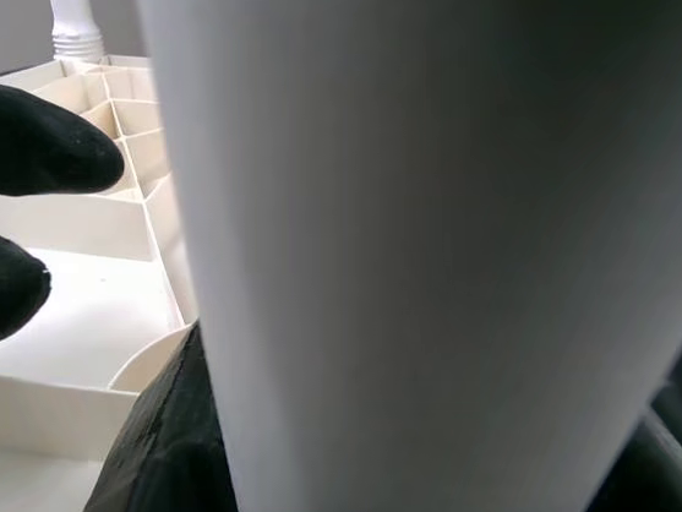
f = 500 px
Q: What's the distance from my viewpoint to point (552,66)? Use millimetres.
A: 41 mm
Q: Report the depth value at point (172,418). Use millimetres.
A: 61 mm
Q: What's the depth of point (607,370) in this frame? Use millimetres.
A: 57 mm
